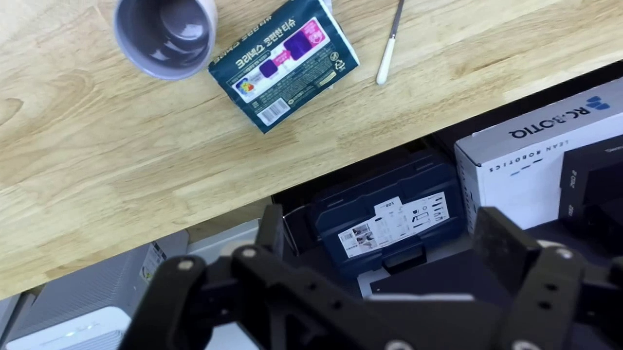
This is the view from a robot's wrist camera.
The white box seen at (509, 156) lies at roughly 77 cm from the camera.
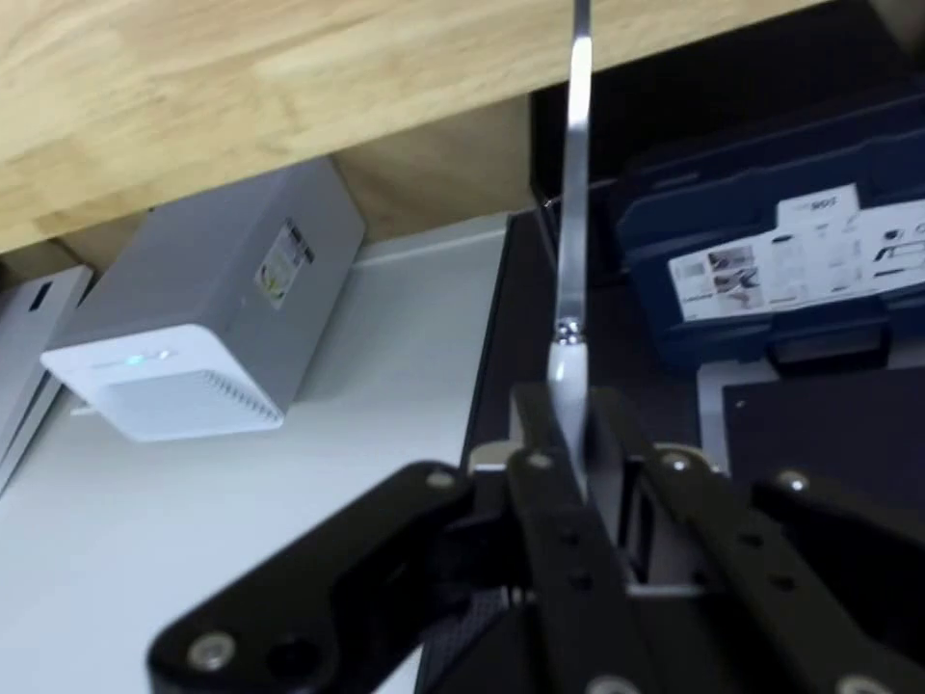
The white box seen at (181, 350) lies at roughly 103 cm from the camera.
